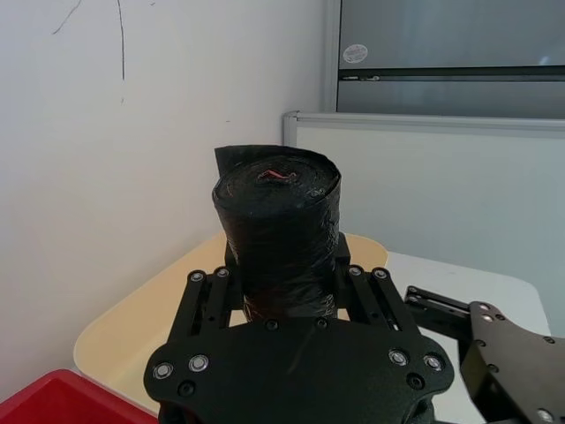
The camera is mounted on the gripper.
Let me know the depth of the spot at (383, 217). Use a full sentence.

Measured from the camera, the spot at (383, 217) is 78.4cm away.

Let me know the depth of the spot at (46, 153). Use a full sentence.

Measured from the camera, the spot at (46, 153) is 32.4cm away.

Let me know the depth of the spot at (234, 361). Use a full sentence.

Measured from the camera, the spot at (234, 361) is 10.4cm away.

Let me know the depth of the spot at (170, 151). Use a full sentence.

Measured from the camera, the spot at (170, 151) is 47.6cm away.

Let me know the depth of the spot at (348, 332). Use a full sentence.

Measured from the camera, the spot at (348, 332) is 11.4cm away.

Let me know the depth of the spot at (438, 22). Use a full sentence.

Measured from the camera, the spot at (438, 22) is 94.0cm away.

